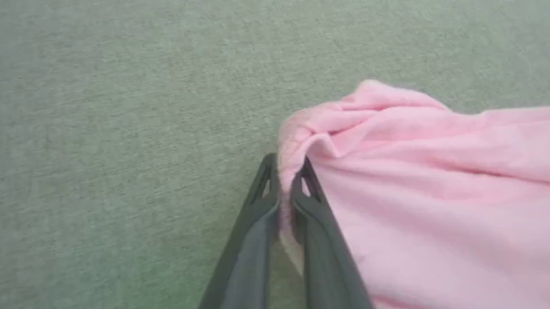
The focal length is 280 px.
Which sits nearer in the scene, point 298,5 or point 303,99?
point 303,99

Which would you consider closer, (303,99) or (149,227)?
(149,227)

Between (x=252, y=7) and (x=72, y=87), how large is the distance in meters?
0.12

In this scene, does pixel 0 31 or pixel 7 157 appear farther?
pixel 0 31

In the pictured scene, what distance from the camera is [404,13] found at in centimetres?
19.3

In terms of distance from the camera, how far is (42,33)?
0.15 metres

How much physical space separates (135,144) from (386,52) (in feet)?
0.51

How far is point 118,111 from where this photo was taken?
0.14 m

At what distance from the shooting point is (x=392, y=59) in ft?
0.56

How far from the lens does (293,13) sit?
0.586ft

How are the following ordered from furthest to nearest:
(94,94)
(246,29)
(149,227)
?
1. (246,29)
2. (94,94)
3. (149,227)

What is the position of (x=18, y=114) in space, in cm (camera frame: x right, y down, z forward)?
(-12.4, -1.9, 12.8)

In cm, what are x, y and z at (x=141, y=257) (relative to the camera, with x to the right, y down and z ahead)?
(-5.4, 4.2, 11.3)

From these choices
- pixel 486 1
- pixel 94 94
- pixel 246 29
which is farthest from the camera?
pixel 486 1

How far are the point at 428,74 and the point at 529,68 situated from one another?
0.09m

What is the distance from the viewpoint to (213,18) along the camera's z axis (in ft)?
0.55

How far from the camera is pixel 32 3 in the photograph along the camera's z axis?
160 mm

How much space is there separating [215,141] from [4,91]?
0.362 feet

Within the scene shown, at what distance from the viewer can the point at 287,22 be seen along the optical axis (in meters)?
0.17

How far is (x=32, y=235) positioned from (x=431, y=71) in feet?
0.74

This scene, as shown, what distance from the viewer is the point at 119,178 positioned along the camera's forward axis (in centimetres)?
12.3

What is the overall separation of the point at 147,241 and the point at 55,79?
3.92 inches

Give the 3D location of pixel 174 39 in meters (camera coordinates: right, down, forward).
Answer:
(-0.059, -0.068, 0.158)
